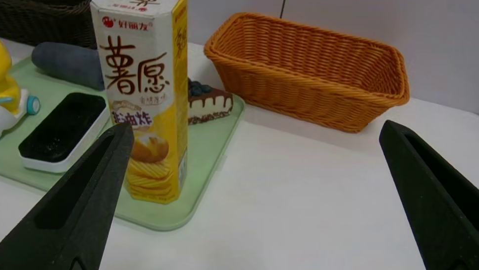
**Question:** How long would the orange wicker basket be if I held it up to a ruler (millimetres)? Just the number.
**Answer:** 284

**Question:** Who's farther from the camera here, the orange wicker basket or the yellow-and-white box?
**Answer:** orange wicker basket

